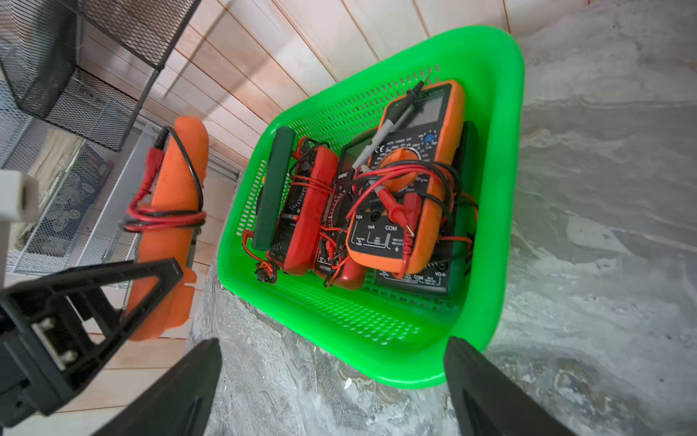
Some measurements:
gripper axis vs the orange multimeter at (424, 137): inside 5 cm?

no

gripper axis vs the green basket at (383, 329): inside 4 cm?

no

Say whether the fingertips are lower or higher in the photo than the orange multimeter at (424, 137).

In the photo, the fingertips appear lower than the orange multimeter at (424, 137).

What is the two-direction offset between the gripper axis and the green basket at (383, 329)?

Aligning the claw with the green basket at (383, 329) in the gripper frame takes 38 mm right and 77 mm down.

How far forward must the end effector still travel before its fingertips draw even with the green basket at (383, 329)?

Close to 76 mm.

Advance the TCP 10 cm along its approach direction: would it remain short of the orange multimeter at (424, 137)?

yes

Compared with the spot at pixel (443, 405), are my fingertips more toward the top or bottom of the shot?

The fingertips are nearer the top of the shot than the spot at pixel (443, 405).

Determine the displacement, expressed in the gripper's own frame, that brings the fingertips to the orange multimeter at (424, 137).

Move the gripper 78 mm right, 49 mm up and 160 mm forward.

